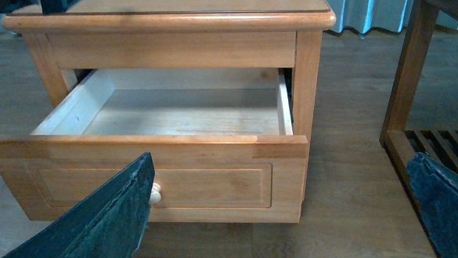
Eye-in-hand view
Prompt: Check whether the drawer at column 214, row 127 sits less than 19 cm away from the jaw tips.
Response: nope

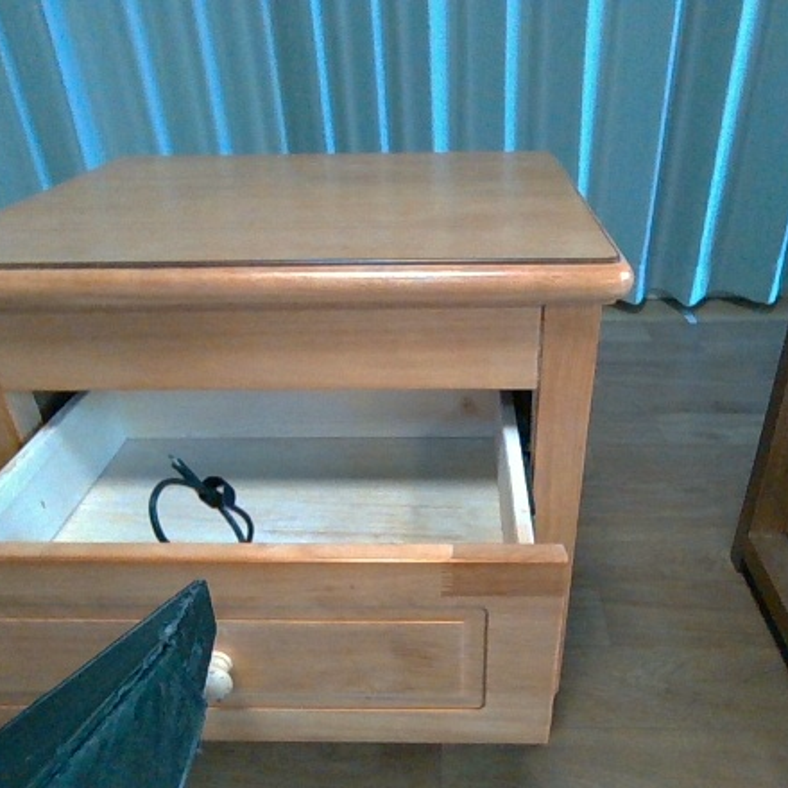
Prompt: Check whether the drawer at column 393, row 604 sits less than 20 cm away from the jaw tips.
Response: nope

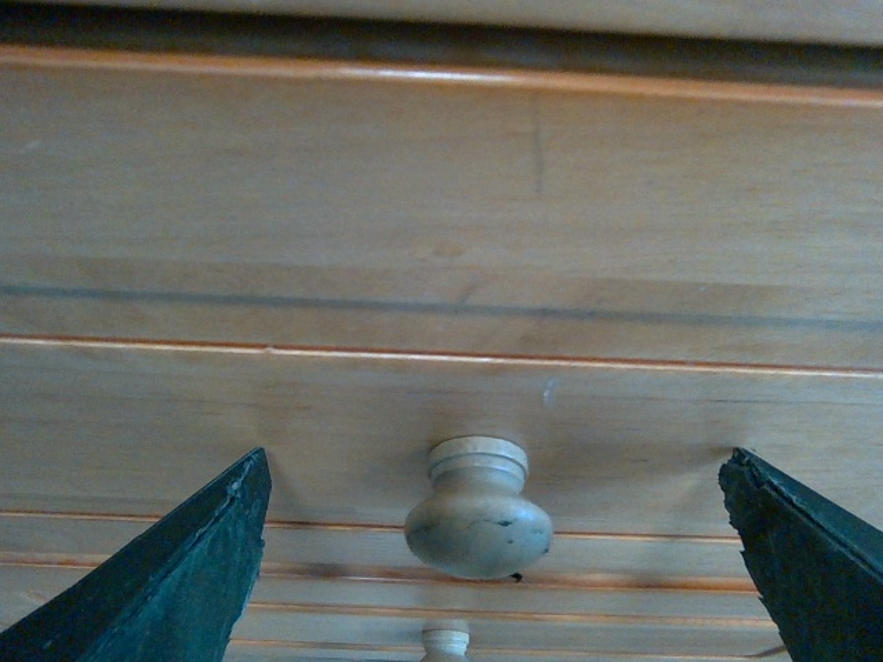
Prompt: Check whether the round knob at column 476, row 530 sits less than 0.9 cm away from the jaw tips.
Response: nope

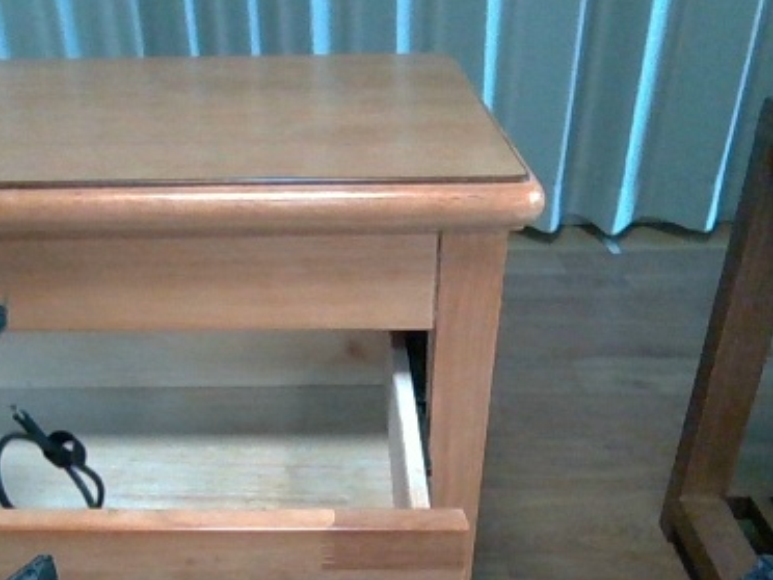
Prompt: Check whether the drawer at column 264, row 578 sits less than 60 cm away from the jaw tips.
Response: yep

